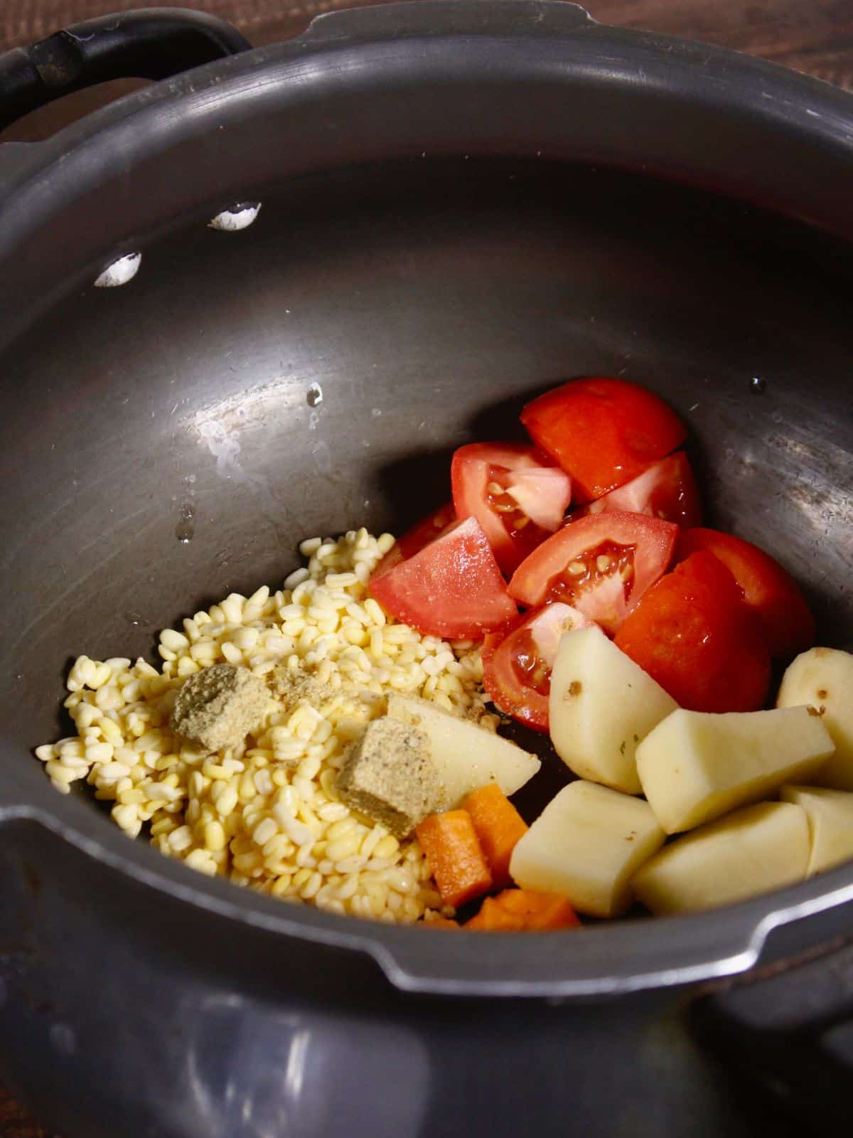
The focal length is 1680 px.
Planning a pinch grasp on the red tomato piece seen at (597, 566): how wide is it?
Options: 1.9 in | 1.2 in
1.2 in
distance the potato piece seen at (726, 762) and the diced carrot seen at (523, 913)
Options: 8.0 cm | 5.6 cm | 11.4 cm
5.6 cm
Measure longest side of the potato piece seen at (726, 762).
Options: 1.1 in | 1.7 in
1.7 in
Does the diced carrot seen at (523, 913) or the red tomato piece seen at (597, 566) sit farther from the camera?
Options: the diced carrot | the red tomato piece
the red tomato piece
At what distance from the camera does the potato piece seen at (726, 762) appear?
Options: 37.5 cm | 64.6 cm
37.5 cm
